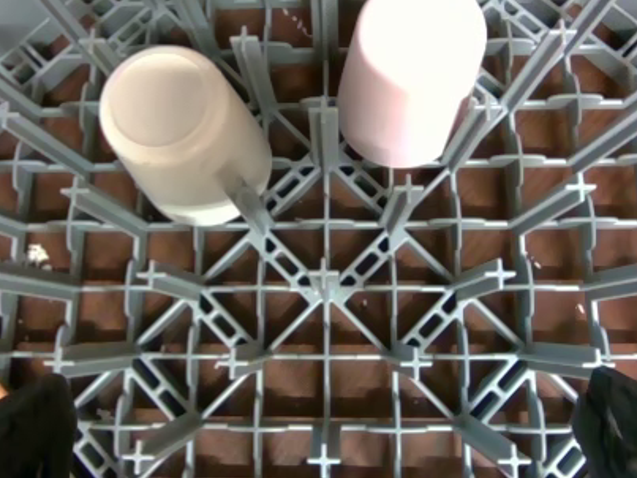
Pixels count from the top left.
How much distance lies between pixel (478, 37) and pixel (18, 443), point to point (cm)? About 21.7cm.
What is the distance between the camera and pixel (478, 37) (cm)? 22.0cm, roughly.
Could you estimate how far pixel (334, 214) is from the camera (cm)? I'd estimate 31.1cm.
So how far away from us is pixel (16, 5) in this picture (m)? Roughly 0.311m.
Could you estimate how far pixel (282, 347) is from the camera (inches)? About 11.8in.
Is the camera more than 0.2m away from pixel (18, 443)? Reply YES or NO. NO
